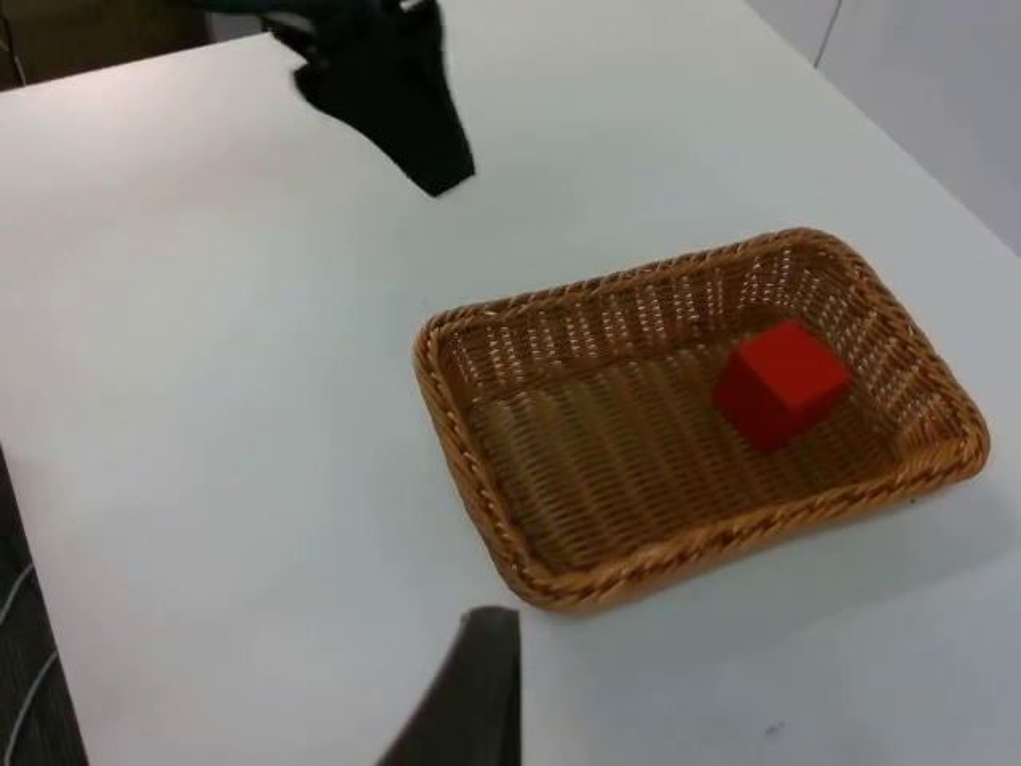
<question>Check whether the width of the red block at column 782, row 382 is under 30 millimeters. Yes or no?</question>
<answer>no</answer>
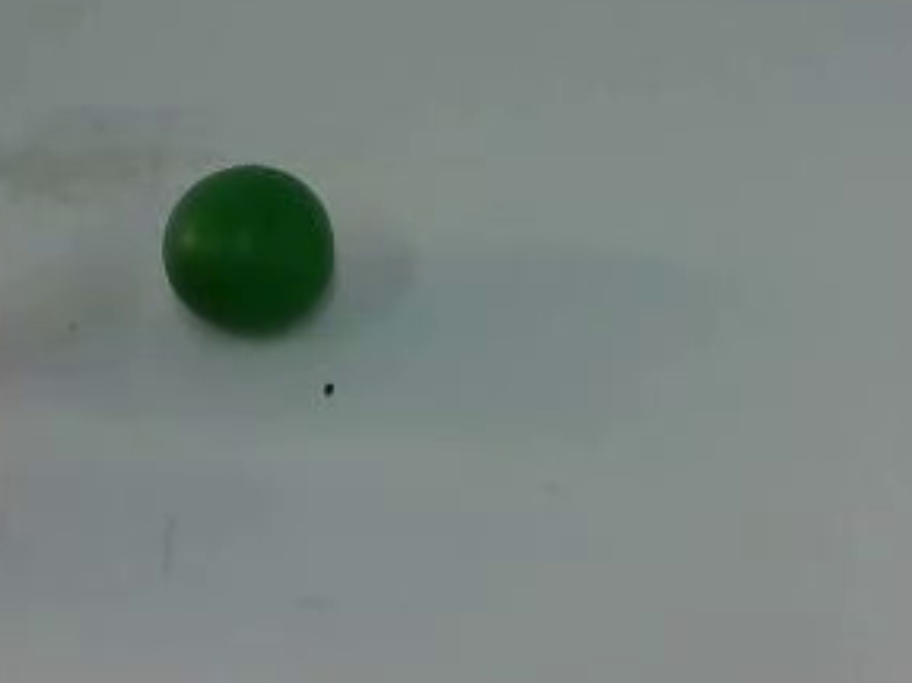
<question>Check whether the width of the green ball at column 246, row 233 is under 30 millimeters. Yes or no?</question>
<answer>no</answer>
